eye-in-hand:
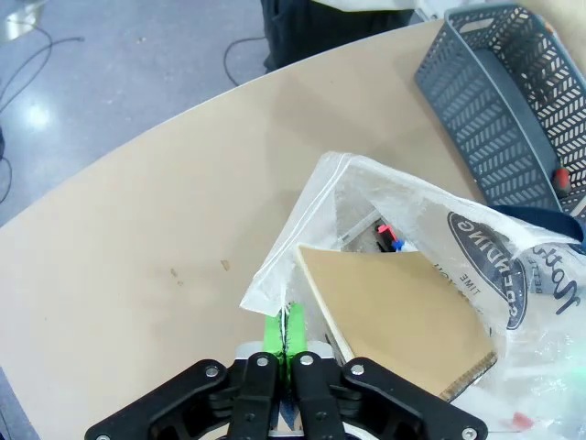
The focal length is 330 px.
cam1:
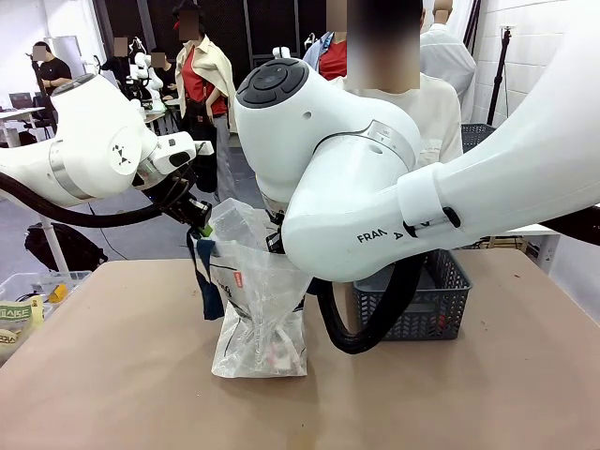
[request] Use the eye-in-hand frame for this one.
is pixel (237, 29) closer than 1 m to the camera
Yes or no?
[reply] no
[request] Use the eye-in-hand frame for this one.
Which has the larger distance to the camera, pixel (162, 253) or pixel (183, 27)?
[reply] pixel (183, 27)
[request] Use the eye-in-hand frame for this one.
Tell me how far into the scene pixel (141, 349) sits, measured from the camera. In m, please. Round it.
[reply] ~0.3 m
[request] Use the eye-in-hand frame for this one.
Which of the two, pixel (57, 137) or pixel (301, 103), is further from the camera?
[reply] pixel (57, 137)
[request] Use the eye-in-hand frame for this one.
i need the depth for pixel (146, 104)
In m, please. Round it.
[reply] ~1.4 m
